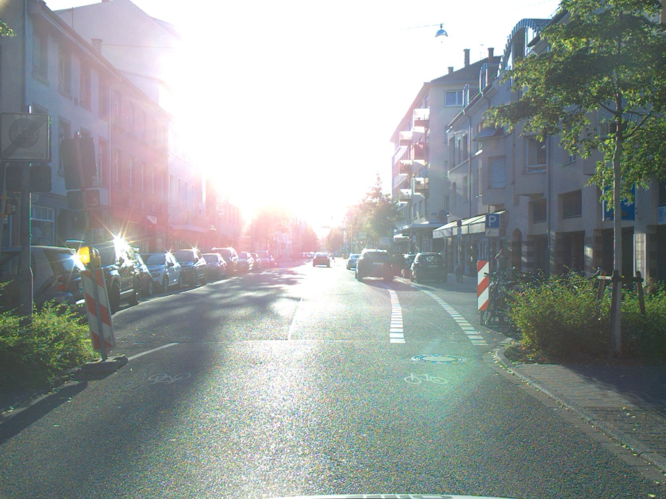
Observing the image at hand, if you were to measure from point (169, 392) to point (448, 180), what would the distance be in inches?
1819

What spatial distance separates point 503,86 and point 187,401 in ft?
18.2

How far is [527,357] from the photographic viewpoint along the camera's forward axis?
9821 millimetres

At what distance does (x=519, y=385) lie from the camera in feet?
25.5

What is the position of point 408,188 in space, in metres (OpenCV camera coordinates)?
(8.69, -6.63, 76.43)

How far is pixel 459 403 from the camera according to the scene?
6852 mm

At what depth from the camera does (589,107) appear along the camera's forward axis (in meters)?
9.18

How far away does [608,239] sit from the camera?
23912 millimetres

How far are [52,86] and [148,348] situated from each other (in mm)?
18551

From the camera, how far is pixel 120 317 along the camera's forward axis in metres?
15.8

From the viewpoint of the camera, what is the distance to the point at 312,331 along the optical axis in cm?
1254

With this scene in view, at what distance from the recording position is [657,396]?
705cm

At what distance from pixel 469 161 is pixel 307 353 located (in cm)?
3657

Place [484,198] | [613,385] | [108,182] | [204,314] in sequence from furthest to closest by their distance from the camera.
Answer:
1. [484,198]
2. [108,182]
3. [204,314]
4. [613,385]

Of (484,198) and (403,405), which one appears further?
(484,198)

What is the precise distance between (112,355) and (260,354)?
219 centimetres

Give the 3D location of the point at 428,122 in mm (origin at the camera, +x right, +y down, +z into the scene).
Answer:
(8802, -11219, 61727)

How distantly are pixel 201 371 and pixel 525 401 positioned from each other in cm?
411

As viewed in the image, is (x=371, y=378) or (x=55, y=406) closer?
(x=55, y=406)

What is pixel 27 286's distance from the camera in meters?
11.9

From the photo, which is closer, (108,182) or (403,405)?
(403,405)

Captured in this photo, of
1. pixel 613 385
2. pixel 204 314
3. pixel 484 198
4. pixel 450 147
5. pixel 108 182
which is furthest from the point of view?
pixel 450 147

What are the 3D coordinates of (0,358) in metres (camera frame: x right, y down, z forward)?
(-3.72, 1.16, 7.71)
